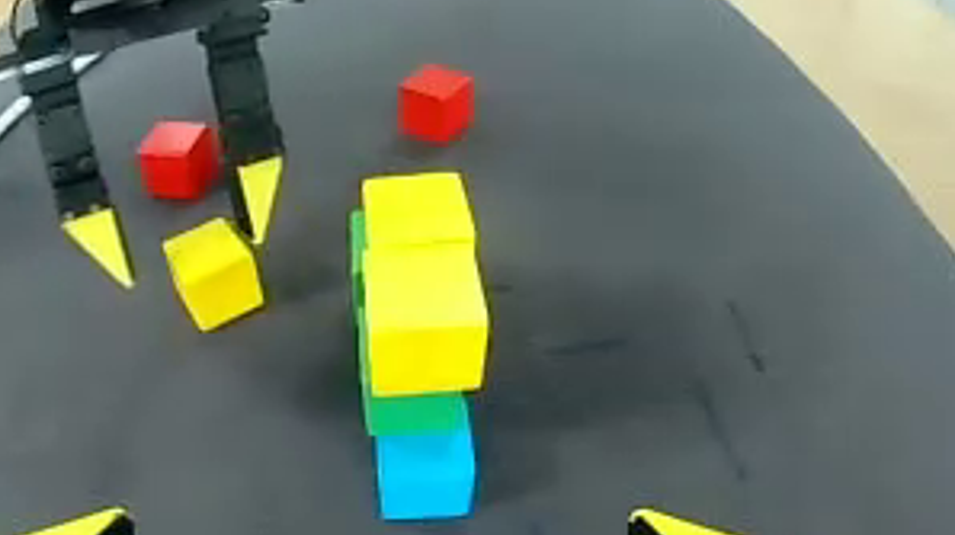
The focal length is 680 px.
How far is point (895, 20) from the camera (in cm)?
240.0
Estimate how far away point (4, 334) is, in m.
0.280
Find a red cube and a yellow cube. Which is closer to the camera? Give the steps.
Red cube: at (437, 100), depth ≈ 35.5 cm
Yellow cube: at (209, 261), depth ≈ 26.8 cm
Comparison: 26.8 < 35.5
Closer to the camera: yellow cube
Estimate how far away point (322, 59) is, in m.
0.439
